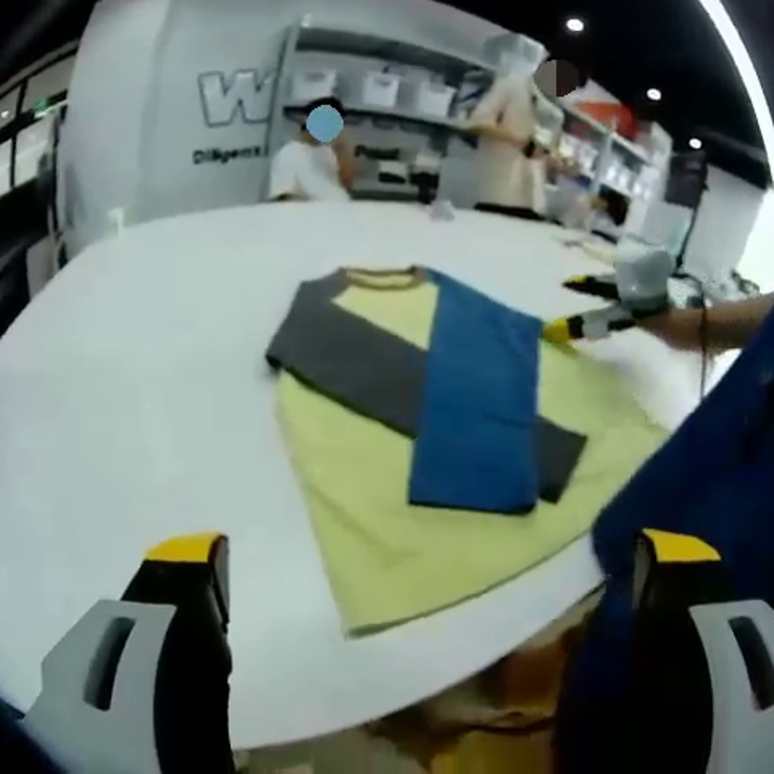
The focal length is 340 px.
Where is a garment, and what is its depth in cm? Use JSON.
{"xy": [424, 436], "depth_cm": 25.7}
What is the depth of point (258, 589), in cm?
14.5
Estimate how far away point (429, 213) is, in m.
1.037
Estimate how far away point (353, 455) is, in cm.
23.1
